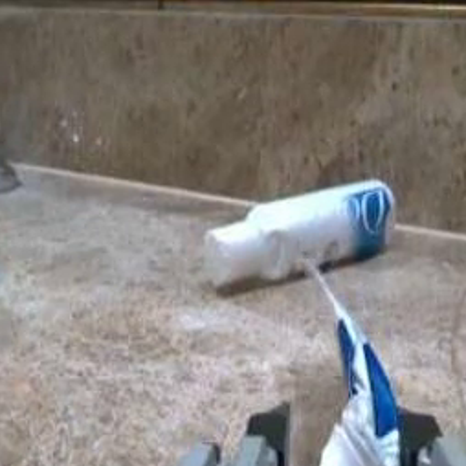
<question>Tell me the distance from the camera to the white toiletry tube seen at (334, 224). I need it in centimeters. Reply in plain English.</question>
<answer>It's about 39.7 cm away.</answer>
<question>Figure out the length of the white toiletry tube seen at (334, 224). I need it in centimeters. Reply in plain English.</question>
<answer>I'd say 13.4 cm.</answer>
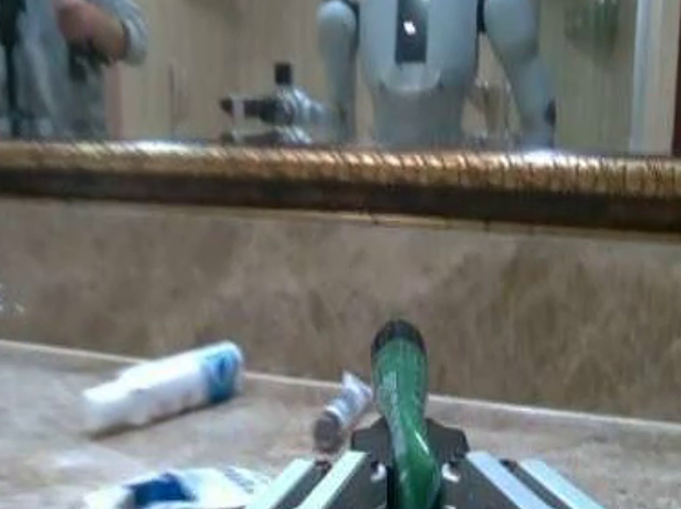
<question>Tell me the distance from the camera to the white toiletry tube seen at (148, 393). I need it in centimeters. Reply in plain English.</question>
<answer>It's about 50.3 cm away.</answer>
